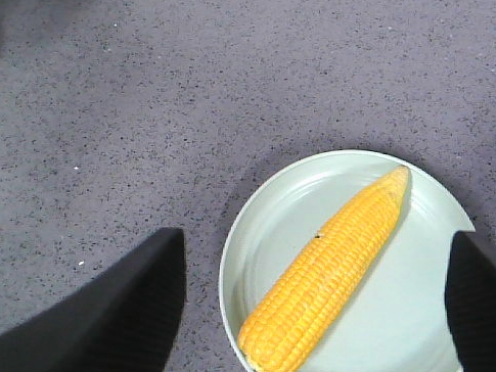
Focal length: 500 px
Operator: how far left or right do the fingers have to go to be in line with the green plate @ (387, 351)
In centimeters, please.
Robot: right 4.7 cm
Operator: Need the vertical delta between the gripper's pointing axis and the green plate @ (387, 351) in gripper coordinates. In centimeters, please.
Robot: down 19.2 cm
